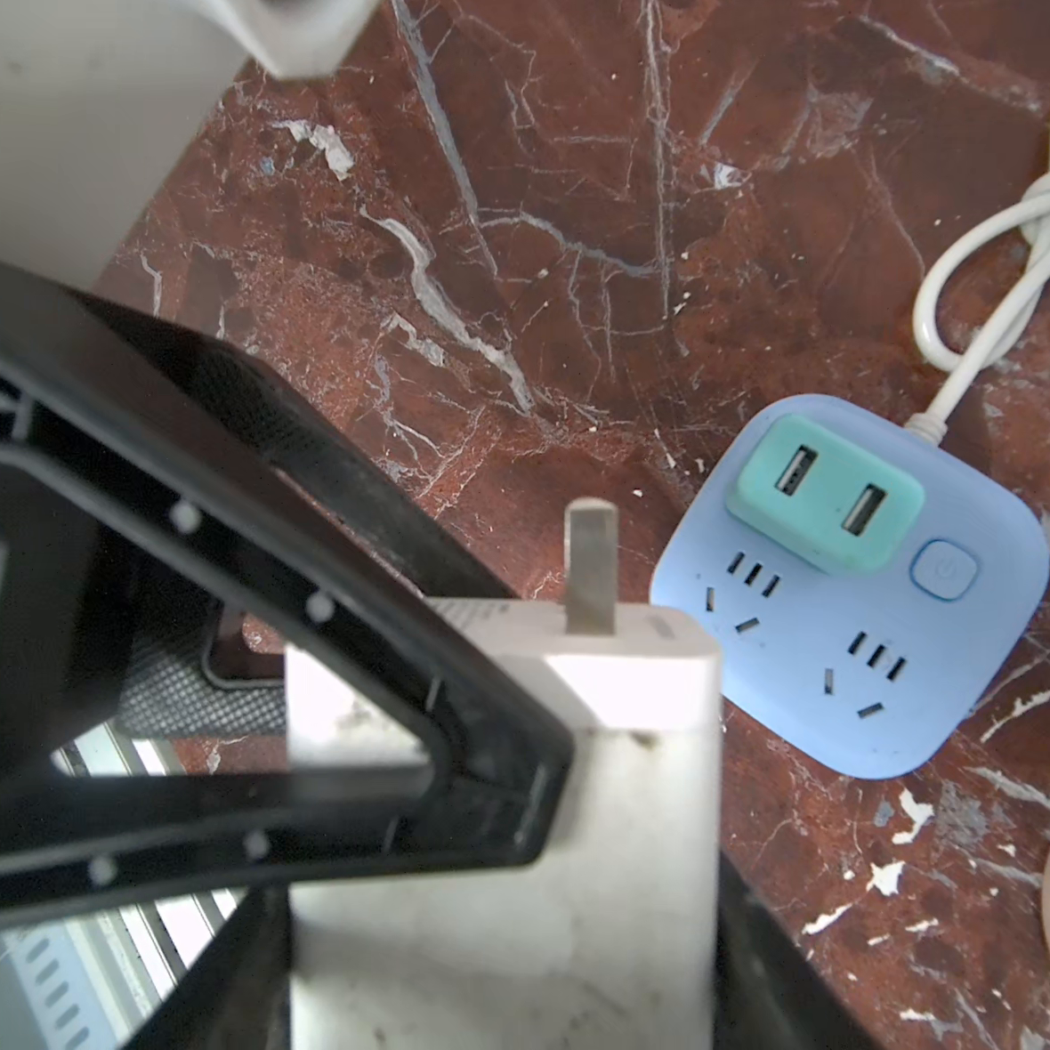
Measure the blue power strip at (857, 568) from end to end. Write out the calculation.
True span ≈ 9.8 cm
Opposite edges: (757, 721), (936, 448)
Span in pixels = √((936 − 757)² + (721 − 448)²) = 326 px
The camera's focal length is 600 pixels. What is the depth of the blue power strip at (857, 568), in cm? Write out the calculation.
Depth = focal length × true span ÷ span in pixels = 600 × 9.8 ÷ 326 = 18.0 cm
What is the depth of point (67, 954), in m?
0.294
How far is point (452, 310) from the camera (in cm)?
27.1
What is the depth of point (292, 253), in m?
0.297
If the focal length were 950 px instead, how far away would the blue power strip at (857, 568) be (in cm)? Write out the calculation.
Depth = focal length × true span ÷ span in pixels = 950 × 9.8 ÷ 326 = 28.6 cm
